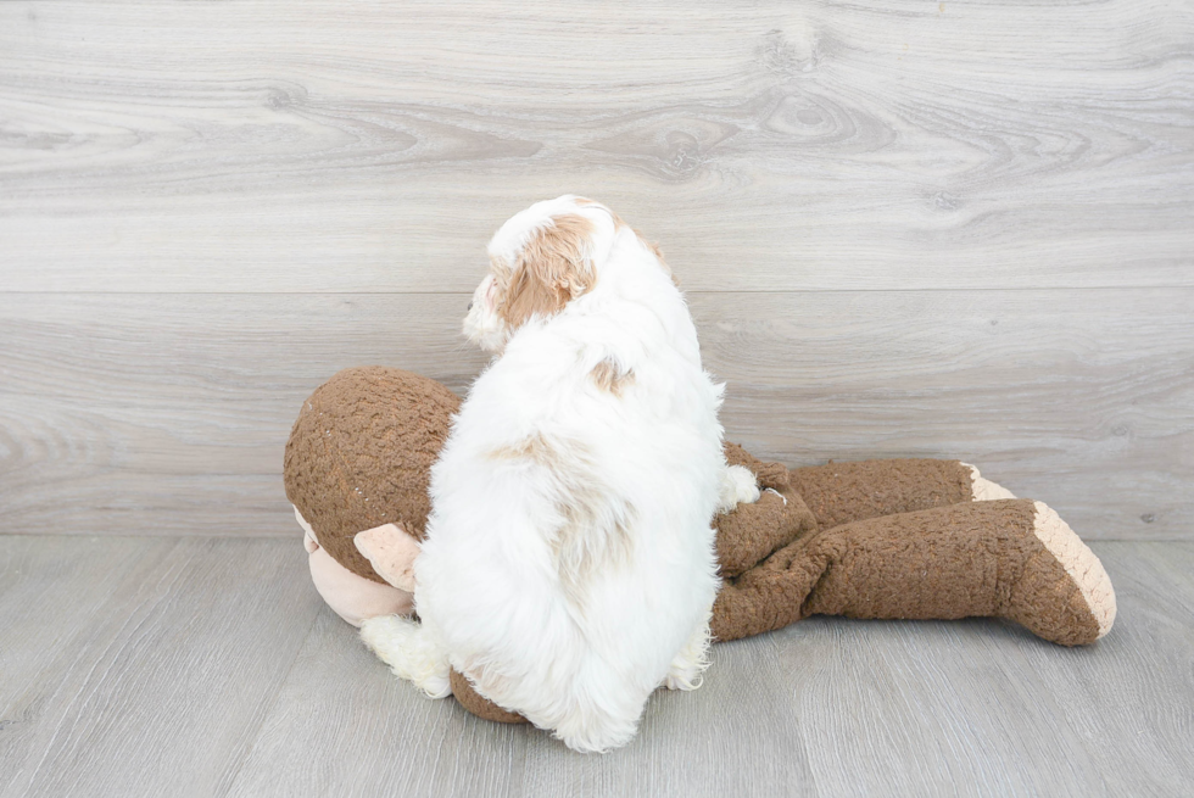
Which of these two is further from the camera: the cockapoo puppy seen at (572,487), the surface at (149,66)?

the surface at (149,66)

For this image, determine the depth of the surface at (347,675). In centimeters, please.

86 centimeters

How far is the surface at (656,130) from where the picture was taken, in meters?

0.95 meters

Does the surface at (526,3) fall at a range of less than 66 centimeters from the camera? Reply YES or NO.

NO

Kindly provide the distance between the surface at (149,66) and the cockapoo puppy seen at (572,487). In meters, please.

0.53 meters

